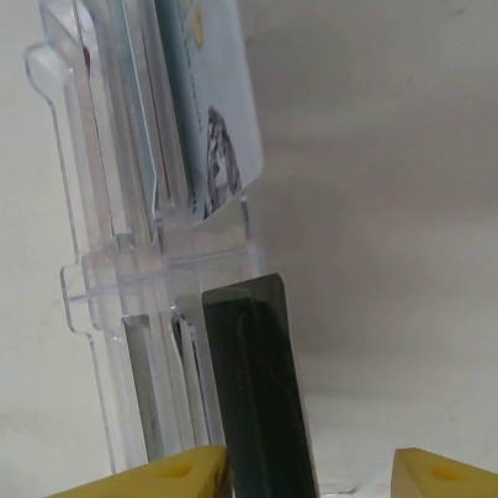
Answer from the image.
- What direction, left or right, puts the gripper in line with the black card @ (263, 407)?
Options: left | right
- left
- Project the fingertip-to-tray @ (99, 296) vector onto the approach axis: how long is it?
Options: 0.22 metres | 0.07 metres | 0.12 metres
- 0.12 metres
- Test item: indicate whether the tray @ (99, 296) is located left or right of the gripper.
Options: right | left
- left
